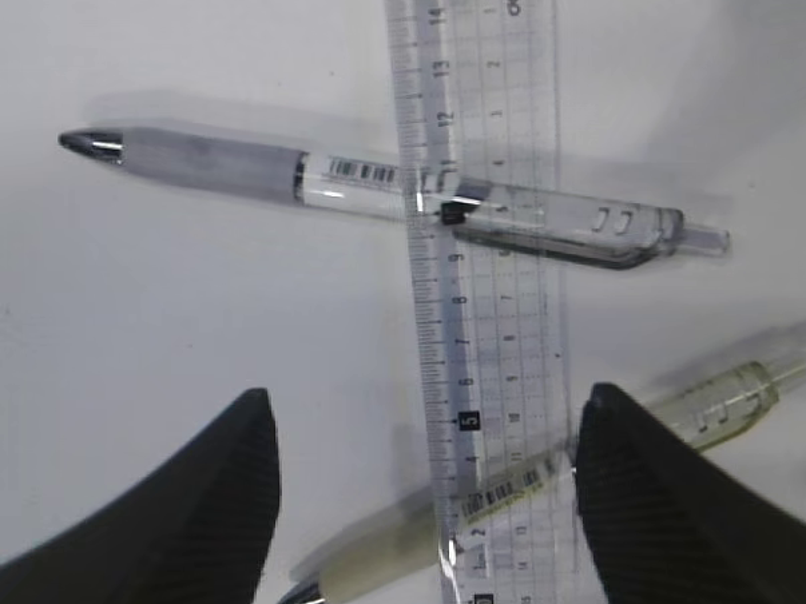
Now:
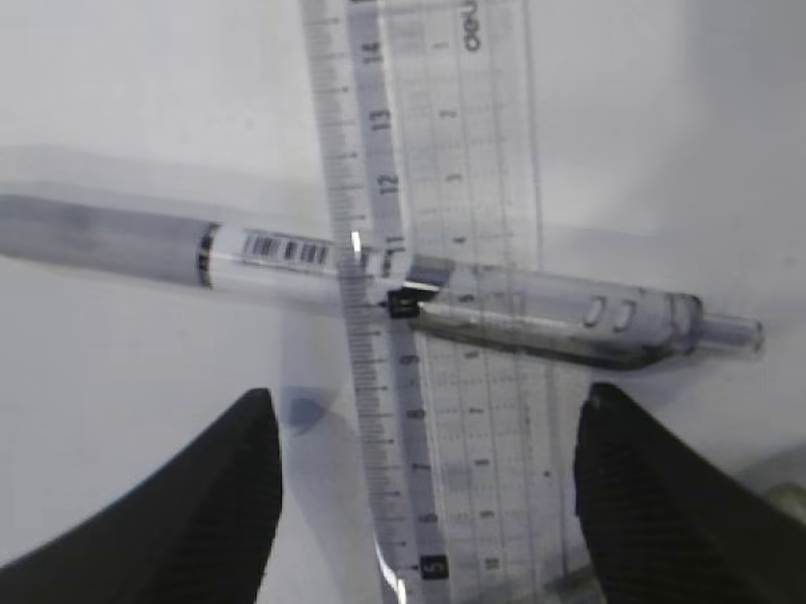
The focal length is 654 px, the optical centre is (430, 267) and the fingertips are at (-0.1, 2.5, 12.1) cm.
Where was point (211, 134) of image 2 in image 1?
[304, 79]
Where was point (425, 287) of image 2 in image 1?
[470, 201]
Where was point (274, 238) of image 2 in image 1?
[352, 162]
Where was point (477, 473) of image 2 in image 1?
[505, 346]
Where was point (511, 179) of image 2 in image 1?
[539, 116]
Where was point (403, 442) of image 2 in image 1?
[448, 322]
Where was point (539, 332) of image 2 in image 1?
[556, 236]
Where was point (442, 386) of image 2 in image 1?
[480, 278]
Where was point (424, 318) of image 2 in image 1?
[468, 226]
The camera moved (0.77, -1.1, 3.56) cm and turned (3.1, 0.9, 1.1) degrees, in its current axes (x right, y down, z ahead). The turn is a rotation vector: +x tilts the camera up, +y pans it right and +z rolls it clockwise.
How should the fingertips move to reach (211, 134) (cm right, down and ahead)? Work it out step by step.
Same point in image 1: (304, 79)
Lens distortion: small
Without the rotation = (304, 79) rotated by (-3.1, -0.9, -1.1) degrees = (292, 119)
Disparity in x = 292 - 211 = 81 px
Pixels from centre = 292 - 430 = -138 px
Depth = (focal length * move right - pixels from centre * move ahead) / disparity = (654 * 0.77 - (-138) * 3.56) / 81 = (503.58 - (-491.28)) / 81 = 994.86 / 81 = 12.3 cm
Right of the camera = (x - centre x) * depth / focal length = (211 - 430) * 12.3 / 654 = -4.1 cm
Down from the camera = (y - centre y) * depth / focal length = (134 - 267) * 12.3 / 654 = -2.5 cm
From the fingertips = (right, down, depth) - fingertips = (-4.1, -2.5, 12.3) - (-0.1, 2.5, 12.1) = (-4.0, -5.0, 0.2) cm
Between the fingers? no
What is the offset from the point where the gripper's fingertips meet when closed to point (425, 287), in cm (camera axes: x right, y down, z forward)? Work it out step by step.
Same point in image 1: (470, 201)
Lens distortion: small
Without the rotation = (470, 201) rotated by (-3.1, -0.9, -1.1) degrees = (459, 236)
Disparity in y = 236 - 287 = -51 px
Pixels from centre = 236 - 267 = -31 px
Depth = (focal length * move down - pixels from centre * move ahead) / disparity = (654 * (-1.1) - (-31) * 3.56) / (-51) = (-719.4 - (-110.36)) / (-51) = -609.04 / (-51) = 11.9 cm
Right of the camera = (x - centre x) * depth / focal length = (425 - 430) * 11.9 / 654 = -0.1 cm
Down from the camera = (y - centre y) * depth / focal length = (287 - 267) * 11.9 / 654 = 0.4 cm
From the fingertips = (right, down, depth) - fingertips = (-0.1, 0.4, 11.9) - (-0.1, 2.5, 12.1) = (0.0, -2.1, -0.2) cm
Between the fingers? no
